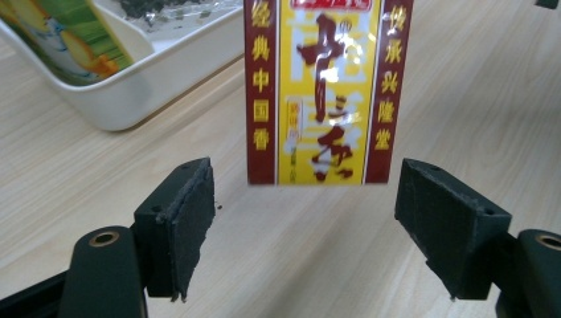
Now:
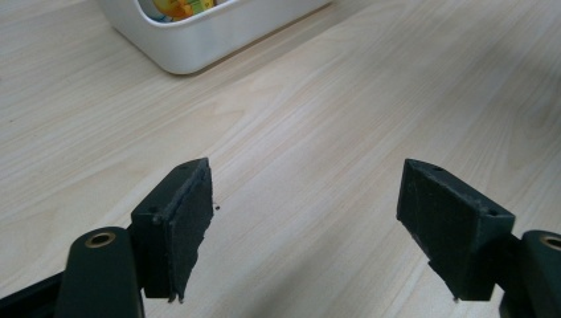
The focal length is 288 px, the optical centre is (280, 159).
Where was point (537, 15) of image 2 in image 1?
[491, 26]
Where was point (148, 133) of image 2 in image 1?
[80, 203]
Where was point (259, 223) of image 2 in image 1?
[197, 302]
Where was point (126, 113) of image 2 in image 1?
[56, 181]
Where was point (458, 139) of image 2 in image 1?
hidden
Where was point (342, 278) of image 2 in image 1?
out of view
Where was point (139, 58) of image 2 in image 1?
[75, 114]
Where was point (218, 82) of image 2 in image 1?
[159, 134]
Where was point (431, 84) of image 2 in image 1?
hidden
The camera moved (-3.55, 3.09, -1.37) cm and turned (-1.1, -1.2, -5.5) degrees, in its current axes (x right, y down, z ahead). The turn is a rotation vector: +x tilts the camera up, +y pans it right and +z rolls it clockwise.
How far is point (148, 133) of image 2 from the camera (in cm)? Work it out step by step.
Same point in image 1: (80, 203)
Lens distortion: small
Corrected for the turn = (80, 203) rotated by (1.1, 1.2, 5.5) degrees = (86, 178)
Disparity in x = 86 - 148 = -62 px
Pixels from centre = 86 - 280 = -194 px
Depth = (focal length · move right - pixels from centre · move ahead) / disparity = (288 · (-3.55) - (-194) · (-1.37)) / (-62) = (-1022.4 - 265.78) / (-62) = -1288.18 / (-62) = 20.8 cm
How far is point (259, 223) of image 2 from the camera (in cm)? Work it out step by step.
Same point in image 1: (197, 302)
Lens distortion: small
Corrected for the turn = (197, 302) rotated by (1.1, 1.2, 5.5) degrees = (191, 286)
Disparity in x = 191 - 259 = -68 px
Pixels from centre = 191 - 280 = -89 px
Depth = (focal length · move right - pixels from centre · move ahead) / disparity = (288 · (-3.55) - (-89) · (-1.37)) / (-68) = (-1022.4 - 121.93) / (-68) = -1144.33 / (-68) = 16.8 cm
